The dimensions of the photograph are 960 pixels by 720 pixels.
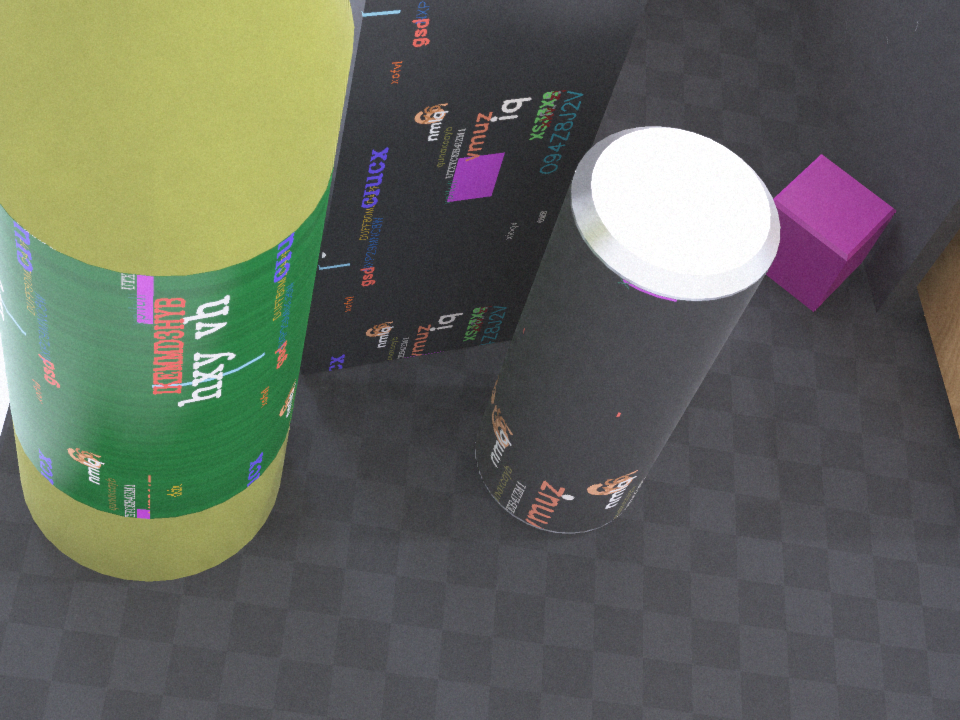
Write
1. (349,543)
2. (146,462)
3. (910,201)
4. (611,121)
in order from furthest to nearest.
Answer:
(611,121) → (910,201) → (349,543) → (146,462)

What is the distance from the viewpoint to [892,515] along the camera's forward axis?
0.49m

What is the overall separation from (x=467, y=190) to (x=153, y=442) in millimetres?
114

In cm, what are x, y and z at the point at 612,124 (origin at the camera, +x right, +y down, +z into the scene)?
(4.9, -8.7, 56.0)

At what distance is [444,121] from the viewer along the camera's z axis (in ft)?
1.28

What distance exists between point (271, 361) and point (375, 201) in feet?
0.23

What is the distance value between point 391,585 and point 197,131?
0.20 m

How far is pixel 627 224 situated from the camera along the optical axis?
1.178 ft

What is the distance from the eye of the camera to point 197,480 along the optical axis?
38.6 cm

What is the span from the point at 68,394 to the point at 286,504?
4.43 inches

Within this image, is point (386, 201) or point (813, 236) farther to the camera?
point (813, 236)

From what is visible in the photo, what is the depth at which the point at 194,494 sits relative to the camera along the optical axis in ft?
1.29

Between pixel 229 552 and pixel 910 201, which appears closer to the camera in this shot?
pixel 229 552

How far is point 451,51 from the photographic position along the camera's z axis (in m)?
0.37

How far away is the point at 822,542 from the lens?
0.48m

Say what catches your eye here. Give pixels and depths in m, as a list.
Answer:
- cube (824, 231): 0.507 m

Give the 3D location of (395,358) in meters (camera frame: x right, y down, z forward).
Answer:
(-0.027, 0.000, 0.485)

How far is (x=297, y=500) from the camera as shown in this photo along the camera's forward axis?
0.45 m
